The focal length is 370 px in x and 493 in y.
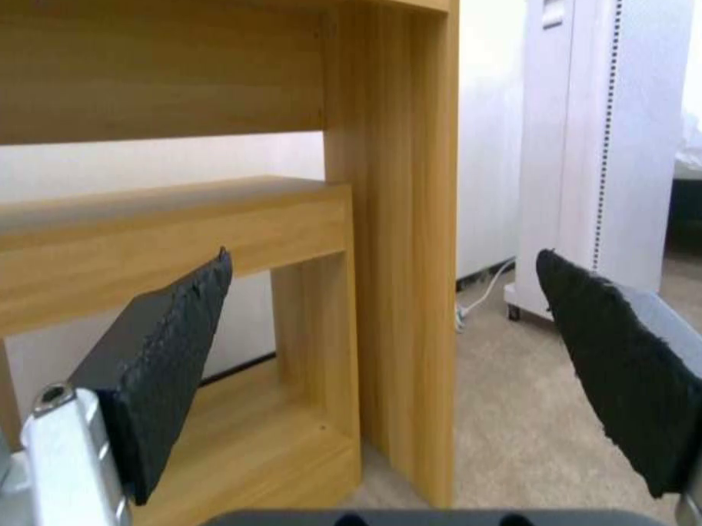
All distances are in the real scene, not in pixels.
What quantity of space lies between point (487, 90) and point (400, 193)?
1.193 metres

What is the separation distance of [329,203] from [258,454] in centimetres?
39.5

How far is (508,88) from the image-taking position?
5.582ft

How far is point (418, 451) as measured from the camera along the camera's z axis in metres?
0.727

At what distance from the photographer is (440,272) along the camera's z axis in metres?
0.613

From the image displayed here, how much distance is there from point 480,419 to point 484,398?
0.266 feet

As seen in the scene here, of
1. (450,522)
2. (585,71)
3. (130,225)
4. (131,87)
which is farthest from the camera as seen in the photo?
(585,71)

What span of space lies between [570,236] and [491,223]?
2.062 ft

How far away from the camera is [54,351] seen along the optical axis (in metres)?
0.848

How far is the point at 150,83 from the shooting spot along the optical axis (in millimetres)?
635

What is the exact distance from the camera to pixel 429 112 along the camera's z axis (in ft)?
1.909

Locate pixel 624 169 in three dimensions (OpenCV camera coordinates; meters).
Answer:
(0.826, -0.212, 1.094)

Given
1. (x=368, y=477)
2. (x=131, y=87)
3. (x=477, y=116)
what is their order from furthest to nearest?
(x=477, y=116), (x=368, y=477), (x=131, y=87)

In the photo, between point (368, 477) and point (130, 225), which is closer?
point (130, 225)

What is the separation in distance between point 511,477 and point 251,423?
557mm

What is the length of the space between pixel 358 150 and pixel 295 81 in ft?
0.582

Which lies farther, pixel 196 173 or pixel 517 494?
pixel 196 173

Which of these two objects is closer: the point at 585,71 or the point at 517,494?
the point at 517,494

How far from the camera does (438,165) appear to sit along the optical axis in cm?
58.3

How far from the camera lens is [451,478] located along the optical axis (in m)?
0.699

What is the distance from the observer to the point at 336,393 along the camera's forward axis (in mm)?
771

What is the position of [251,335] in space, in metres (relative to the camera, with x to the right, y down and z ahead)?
(-0.302, 0.163, 1.126)

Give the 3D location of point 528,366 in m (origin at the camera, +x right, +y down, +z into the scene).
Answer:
(0.540, 0.236, 1.113)
